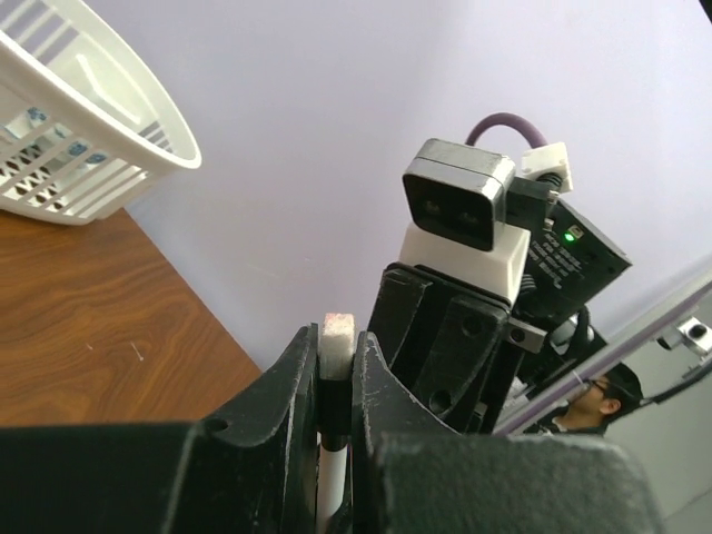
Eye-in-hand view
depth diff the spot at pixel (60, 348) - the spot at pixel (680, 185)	-338 mm
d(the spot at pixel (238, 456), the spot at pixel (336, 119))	722 mm
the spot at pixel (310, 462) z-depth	109 mm
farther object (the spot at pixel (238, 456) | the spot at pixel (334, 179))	the spot at pixel (334, 179)
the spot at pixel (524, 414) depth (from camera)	777 mm
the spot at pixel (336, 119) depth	714 mm
